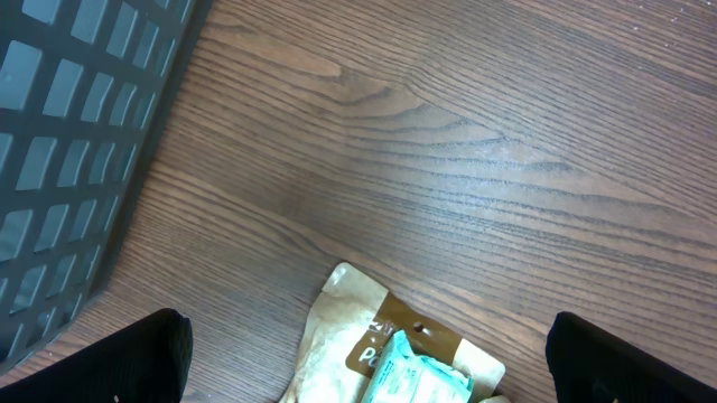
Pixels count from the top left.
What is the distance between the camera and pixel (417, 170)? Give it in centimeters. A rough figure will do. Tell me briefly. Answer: Pixel (417, 170) lies at roughly 28 cm from the camera.
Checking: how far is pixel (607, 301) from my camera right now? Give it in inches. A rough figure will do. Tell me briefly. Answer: The depth of pixel (607, 301) is 11 in.
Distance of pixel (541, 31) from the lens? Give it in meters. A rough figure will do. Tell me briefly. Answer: The depth of pixel (541, 31) is 0.27 m.
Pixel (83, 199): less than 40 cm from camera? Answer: Yes
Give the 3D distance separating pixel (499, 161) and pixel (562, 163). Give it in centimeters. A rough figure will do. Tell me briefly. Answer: Taking depth into account, pixel (499, 161) and pixel (562, 163) are 5 cm apart.
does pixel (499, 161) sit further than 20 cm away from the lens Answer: Yes
